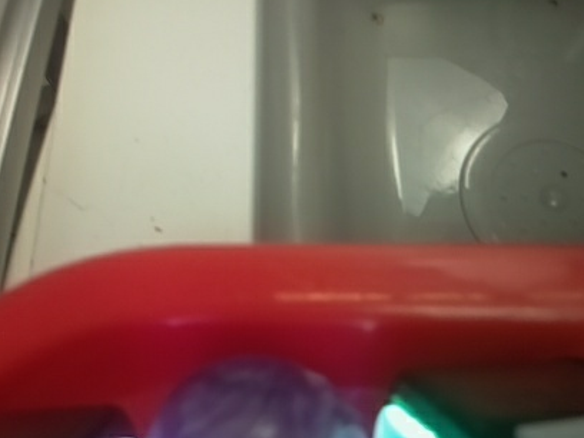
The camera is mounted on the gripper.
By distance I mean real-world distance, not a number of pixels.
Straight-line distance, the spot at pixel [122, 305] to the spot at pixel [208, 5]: 3.1 inches.
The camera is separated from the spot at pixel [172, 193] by 3.6 inches.
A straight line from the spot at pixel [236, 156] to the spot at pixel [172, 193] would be 0.6 inches long.
